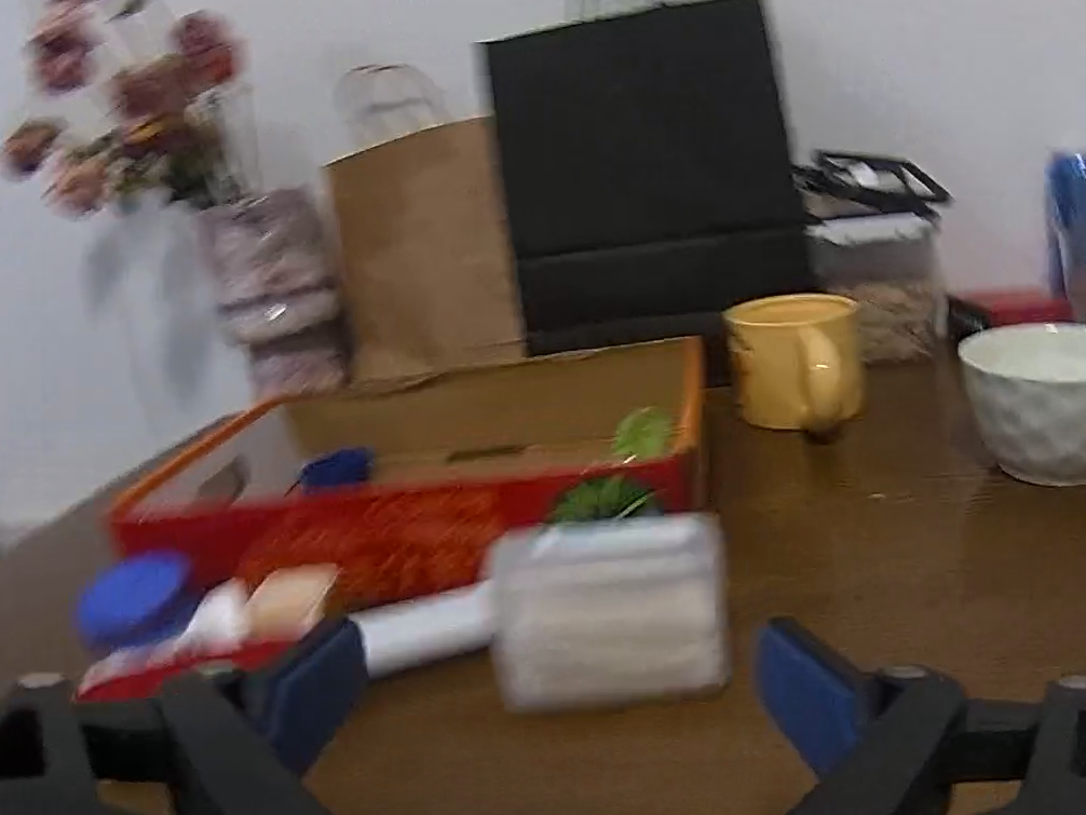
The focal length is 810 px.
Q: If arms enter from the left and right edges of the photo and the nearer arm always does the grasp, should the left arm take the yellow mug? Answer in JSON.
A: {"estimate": "no"}
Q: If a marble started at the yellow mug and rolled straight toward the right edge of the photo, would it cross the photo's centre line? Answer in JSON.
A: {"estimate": "no"}
